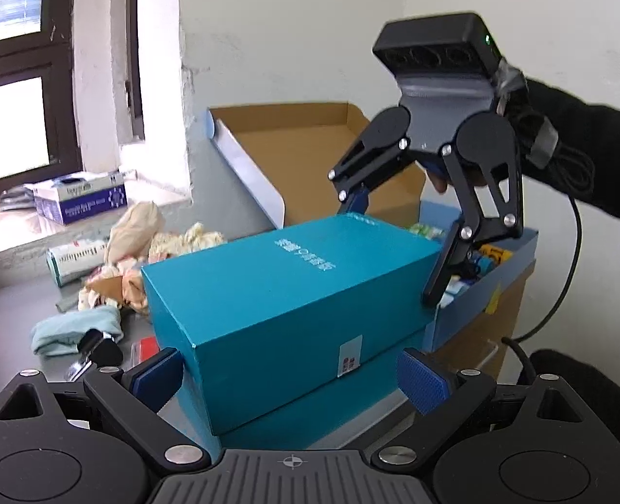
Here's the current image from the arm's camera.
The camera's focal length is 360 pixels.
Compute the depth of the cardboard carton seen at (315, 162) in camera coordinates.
The distance between the camera and the cardboard carton seen at (315, 162) comes out to 61.9 centimetres.

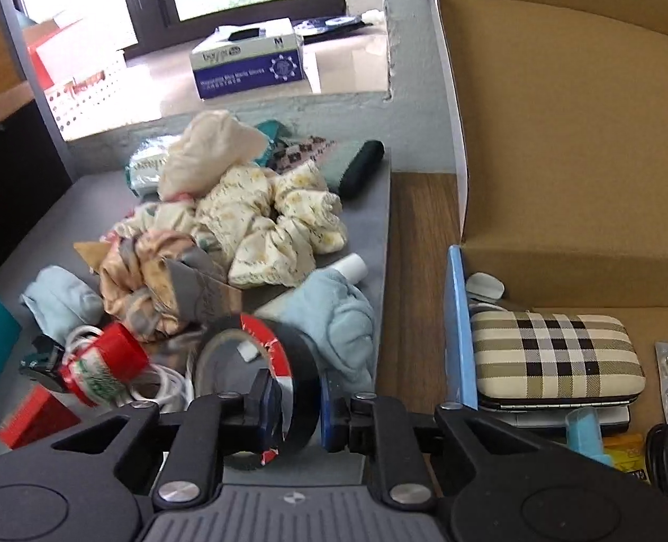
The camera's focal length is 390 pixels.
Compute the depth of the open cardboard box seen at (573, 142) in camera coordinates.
The distance between the camera and the open cardboard box seen at (573, 142) comes out to 22.9 centimetres.

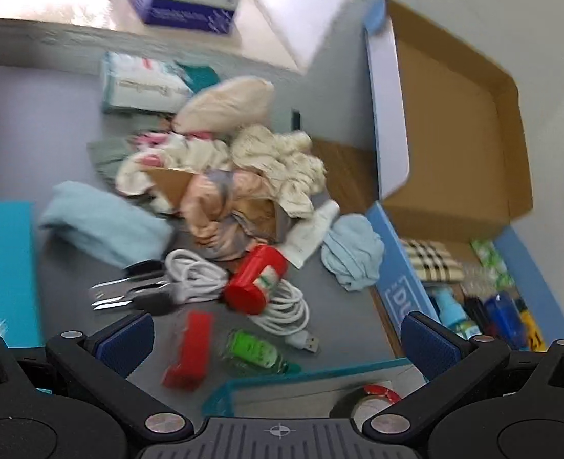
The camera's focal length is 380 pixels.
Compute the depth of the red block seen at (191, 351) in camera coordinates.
The distance between the camera and the red block seen at (191, 351) comes out to 20.8 centimetres.

